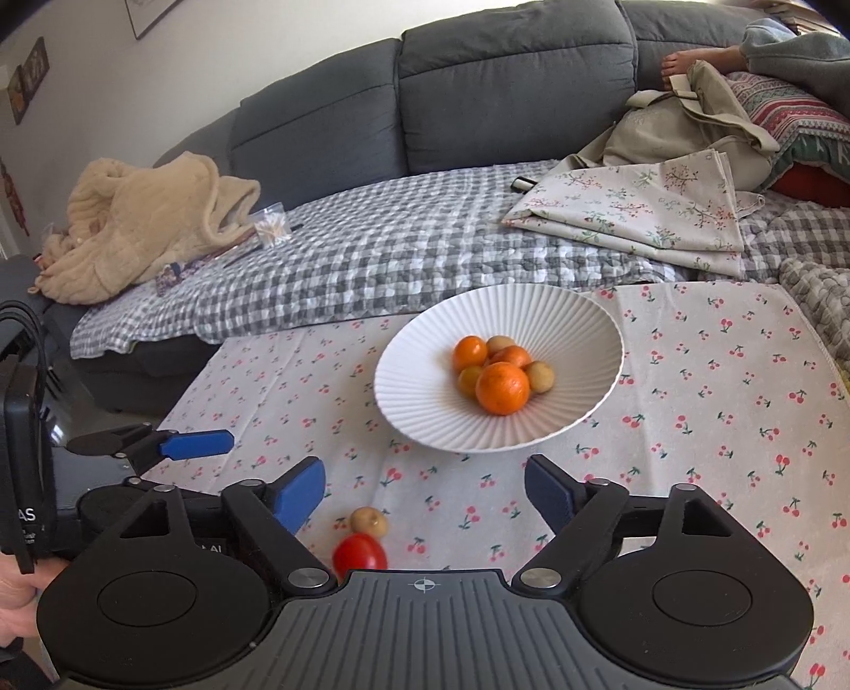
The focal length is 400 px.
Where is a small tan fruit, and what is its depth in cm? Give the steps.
Location: (541, 377)
Opposite edges: (535, 361), (546, 392)
Size in pixels = √((546 - 535)² + (392 - 361)²) = 33 px
Real size ≈ 2.6 cm
Distance from the camera = focal length · real size / size in pixels = 400 · 2.6 / 33 = 31.5 cm
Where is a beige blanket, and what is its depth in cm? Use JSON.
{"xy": [134, 221], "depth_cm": 94.0}
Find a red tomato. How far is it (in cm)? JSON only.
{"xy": [358, 552], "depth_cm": 23.5}
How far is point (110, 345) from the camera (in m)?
0.79
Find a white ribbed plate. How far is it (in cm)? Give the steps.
Location: (568, 331)
Opposite edges: (374, 388), (623, 348)
Size in pixels = √((623 - 374)² + (388 - 348)²) = 252 px
Real size ≈ 20.9 cm
Distance from the camera = focal length · real size / size in pixels = 400 · 20.9 / 252 = 33.2 cm
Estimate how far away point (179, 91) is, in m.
1.08
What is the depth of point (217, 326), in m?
0.62
